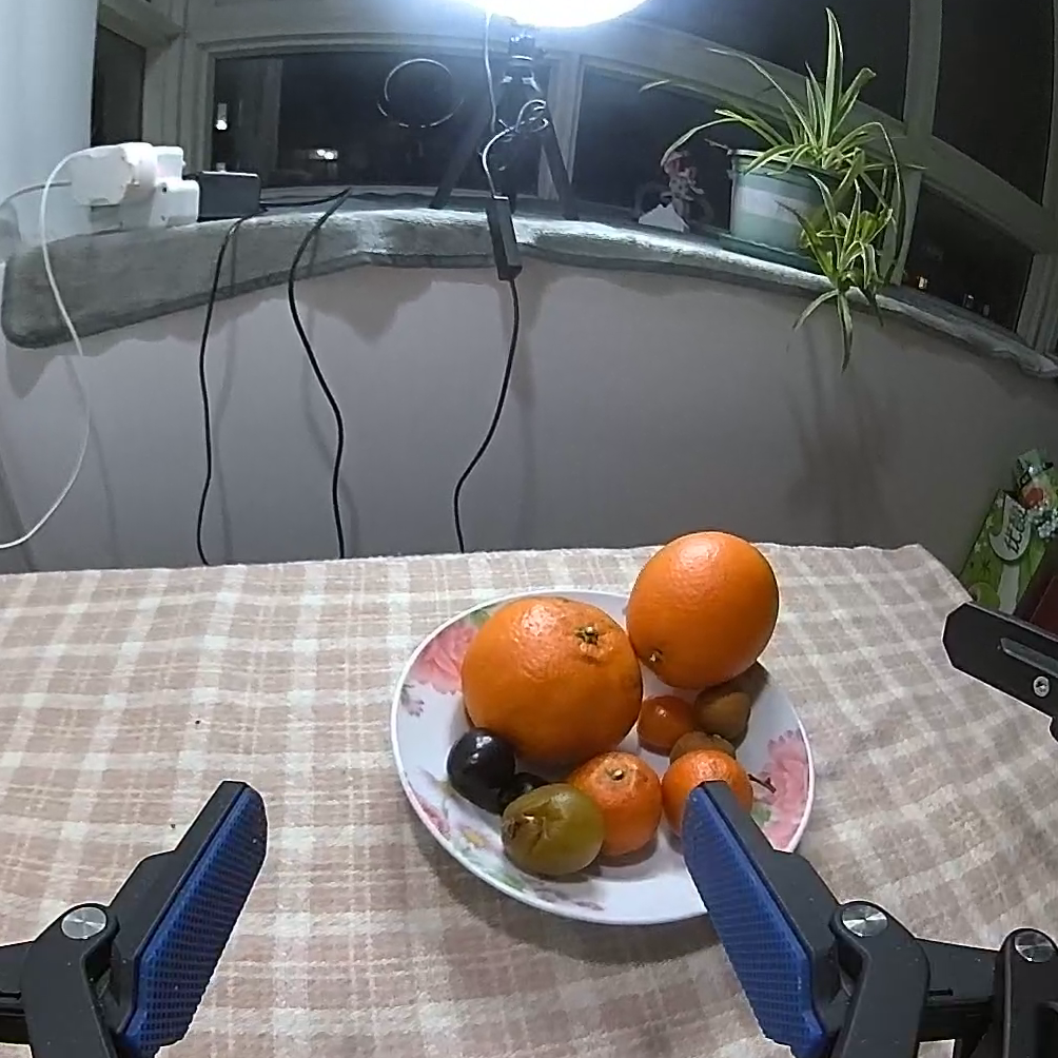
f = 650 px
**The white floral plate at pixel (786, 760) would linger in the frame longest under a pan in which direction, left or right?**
right

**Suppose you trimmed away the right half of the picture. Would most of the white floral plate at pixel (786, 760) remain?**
no

